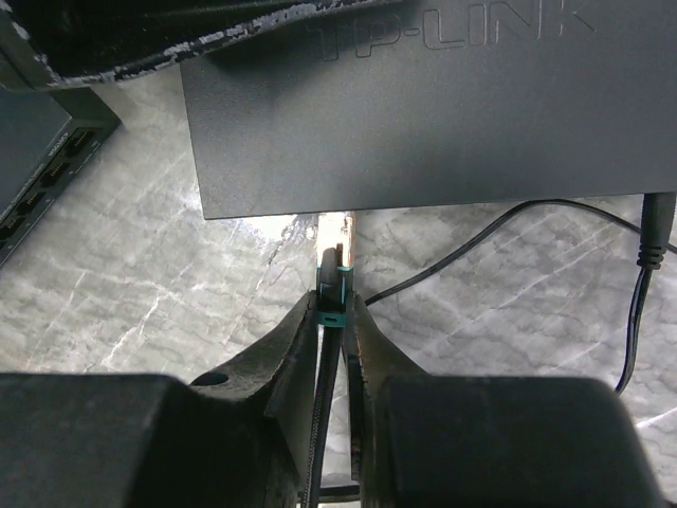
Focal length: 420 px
Find the depth of the spot at pixel column 302, row 411. A rough figure will do. Say it as you would aloud. -> Ten centimetres.
What's the depth of the spot at pixel column 56, row 356 in this frame? A rough figure will do. Say it as you would aloud. -> Nineteen centimetres.
Between the spot at pixel column 143, row 101 and the spot at pixel column 208, row 262, what's the distance? A rough figure will do. Say it as you would aloud. -> Seven centimetres.
Can you tell if the spot at pixel column 143, row 101 is closer to the camera than the spot at pixel column 245, row 178? -> No.
